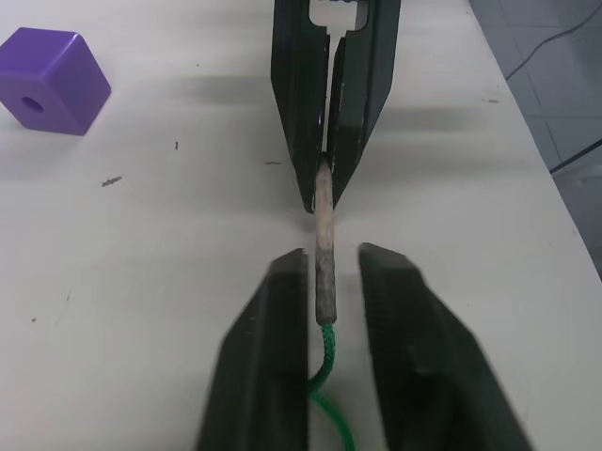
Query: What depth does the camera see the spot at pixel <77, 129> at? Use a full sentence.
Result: The spot at pixel <77, 129> lies at roughly 15.0 centimeters from the camera.
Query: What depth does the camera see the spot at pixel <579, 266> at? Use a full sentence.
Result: The spot at pixel <579, 266> lies at roughly 11.5 centimeters from the camera.
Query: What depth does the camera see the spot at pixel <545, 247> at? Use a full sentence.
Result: The spot at pixel <545, 247> lies at roughly 11.9 centimeters from the camera.
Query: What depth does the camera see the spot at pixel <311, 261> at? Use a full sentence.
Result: The spot at pixel <311, 261> lies at roughly 11.5 centimeters from the camera.
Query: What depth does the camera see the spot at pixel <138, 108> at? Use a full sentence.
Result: The spot at pixel <138, 108> lies at roughly 16.1 centimeters from the camera.
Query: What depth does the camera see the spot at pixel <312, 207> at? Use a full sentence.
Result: The spot at pixel <312, 207> lies at roughly 11.3 centimeters from the camera.
